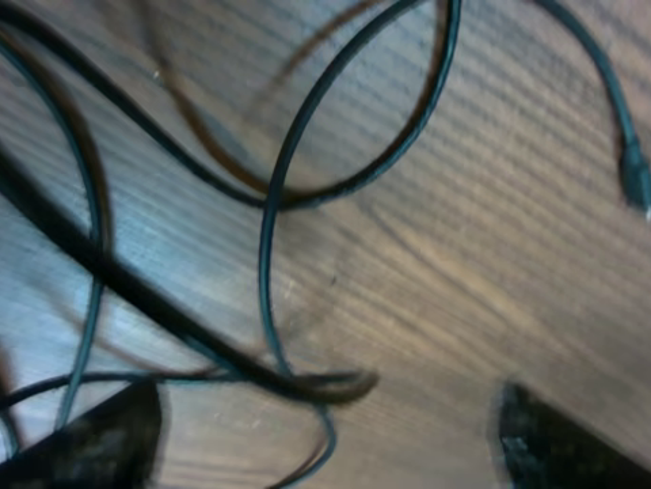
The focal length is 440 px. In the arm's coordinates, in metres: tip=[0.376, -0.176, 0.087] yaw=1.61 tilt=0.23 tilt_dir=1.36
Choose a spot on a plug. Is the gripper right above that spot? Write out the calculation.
Plug: at (636, 175)
Going straight down, the gripper lands at: (280, 216)
Offset right in the picture ~ 0.158 m
Offset up in the picture ~ 0.009 m
Picture right, in the arm's axes = (cos(yaw), sin(yaw)) = (cos(1.61), sin(1.61)) = (-0.039, 0.999)
Picture up, in the arm's axes = (-sin(yaw), cos(yaw)) = (-0.999, -0.039)
Move = offset right * picture right + offset up * picture up = 0.158 * (-0.039, 0.999) + 0.009 * (-0.999, -0.039) = (-0.015, 0.157) m
Goal = tip + move = (0.376, -0.176) + (-0.015, 0.157) = (0.361, -0.019) m
Distance to move = sqrt((-0.015)**2 + 0.157**2) = 0.158 m
Lined up (within 0.02 m)? 0.158 >= 0.02, so no
